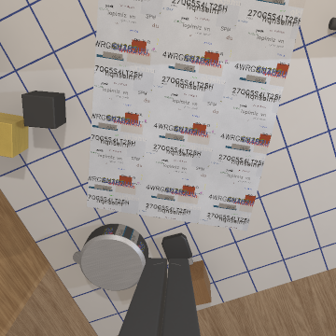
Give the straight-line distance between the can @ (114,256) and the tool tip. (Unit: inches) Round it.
12 inches
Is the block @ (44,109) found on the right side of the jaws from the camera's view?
no
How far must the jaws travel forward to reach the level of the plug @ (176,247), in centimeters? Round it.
27 centimeters
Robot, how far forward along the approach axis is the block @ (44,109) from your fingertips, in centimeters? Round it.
25 centimeters
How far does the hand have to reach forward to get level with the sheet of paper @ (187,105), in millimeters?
284 millimeters
